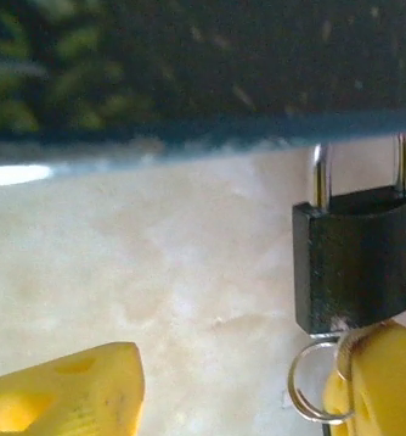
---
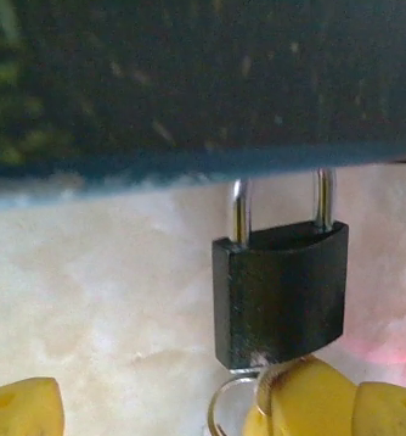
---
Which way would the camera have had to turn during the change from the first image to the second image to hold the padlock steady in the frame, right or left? left
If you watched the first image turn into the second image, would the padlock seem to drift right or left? left
